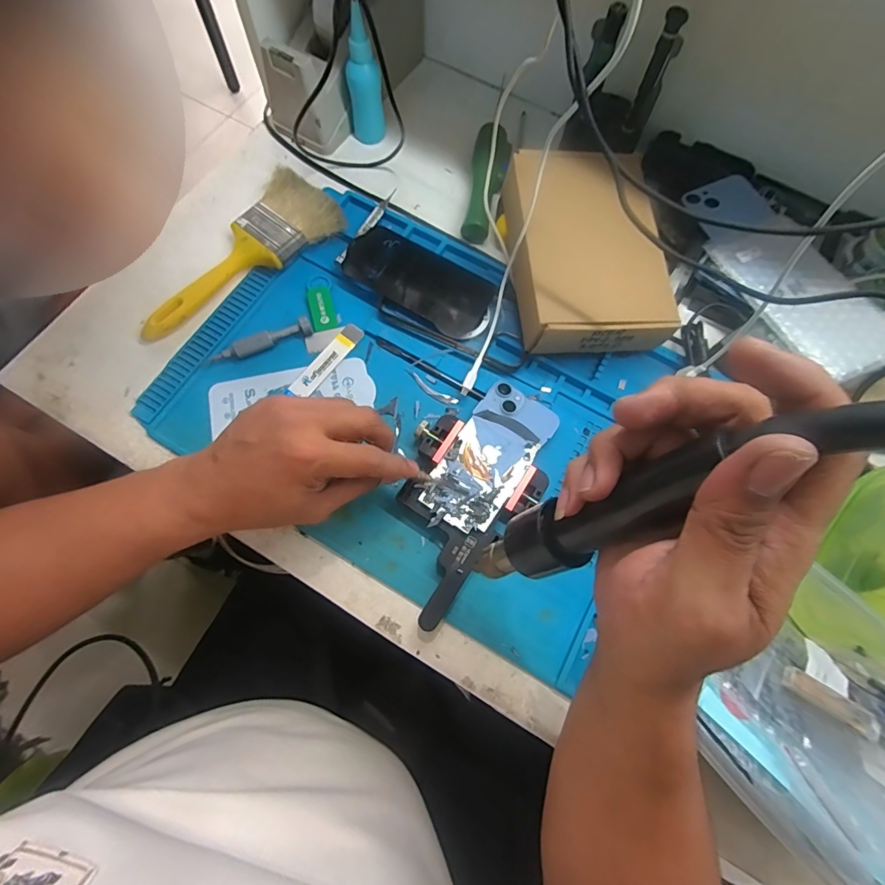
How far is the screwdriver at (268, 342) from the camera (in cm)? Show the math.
Edges: (211, 360), (310, 324)
Actual span across the view: about 9.9 cm
Apparent span = sqrt((310 - 211)^2 + (360 - 324)^2) = 105 px
Focal length: about 450 px
Depth = focal length * actual span / apparent span = 450 * 9.9 / 105 = 42.4 cm
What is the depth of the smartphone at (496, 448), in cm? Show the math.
Edges: (528, 397), (429, 526)
Actual span across the view: about 13.8 cm
Apparent span = sqrt((528 - 429)^2 + (526 - 397)^2) = 163 px
Depth = focal length * actual span / apparent span = 450 * 13.8 / 163 = 38.1 cm
